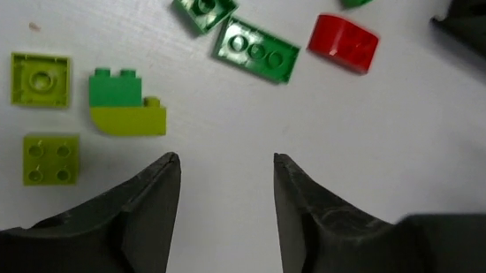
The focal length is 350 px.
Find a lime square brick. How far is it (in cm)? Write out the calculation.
Position in the image: (39, 76)
Opposite edges: (40, 106), (41, 55)
Span in the image = √((41 − 40)² + (106 − 55)²) = 51 px
Real span ≈ 3.2 cm
Depth = focal length × real span / span in the image = 350 × 3.2 / 51 = 22.0 cm
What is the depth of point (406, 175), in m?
0.352
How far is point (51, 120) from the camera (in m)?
0.236
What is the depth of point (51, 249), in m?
0.049
